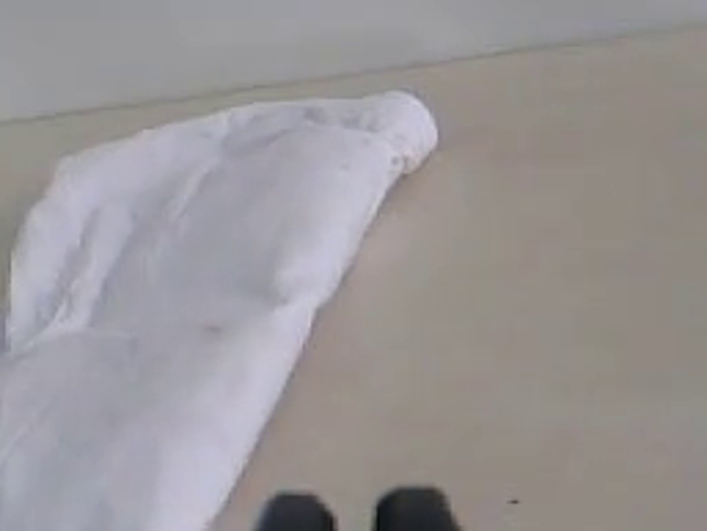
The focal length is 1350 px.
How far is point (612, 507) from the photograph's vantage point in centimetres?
48.4

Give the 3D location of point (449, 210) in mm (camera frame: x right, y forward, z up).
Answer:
(49, 682, 28)

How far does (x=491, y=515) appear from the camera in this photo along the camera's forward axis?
506 mm

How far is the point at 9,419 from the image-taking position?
23.82 inches

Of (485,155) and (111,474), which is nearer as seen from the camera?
(111,474)

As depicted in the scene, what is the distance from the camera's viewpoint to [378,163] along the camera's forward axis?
683mm

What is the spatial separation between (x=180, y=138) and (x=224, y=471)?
10.76 inches

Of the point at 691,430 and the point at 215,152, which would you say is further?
the point at 215,152

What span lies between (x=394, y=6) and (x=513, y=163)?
0.528 ft

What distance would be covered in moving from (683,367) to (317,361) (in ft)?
0.585

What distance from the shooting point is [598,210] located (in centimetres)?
62.7

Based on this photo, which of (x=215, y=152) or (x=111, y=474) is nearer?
(x=111, y=474)

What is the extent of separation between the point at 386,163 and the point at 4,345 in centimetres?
22.8

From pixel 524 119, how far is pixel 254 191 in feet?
0.492

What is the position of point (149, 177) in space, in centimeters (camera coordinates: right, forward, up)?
(-11.5, 76.5, 5.0)

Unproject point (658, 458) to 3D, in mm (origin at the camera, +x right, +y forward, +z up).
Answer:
(110, 493, -70)

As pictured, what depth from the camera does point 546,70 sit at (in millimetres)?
754

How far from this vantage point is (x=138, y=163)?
77.2 centimetres

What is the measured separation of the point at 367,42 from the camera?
831 mm

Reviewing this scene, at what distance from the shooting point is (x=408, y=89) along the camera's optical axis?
0.809 metres

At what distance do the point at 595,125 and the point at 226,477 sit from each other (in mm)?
267
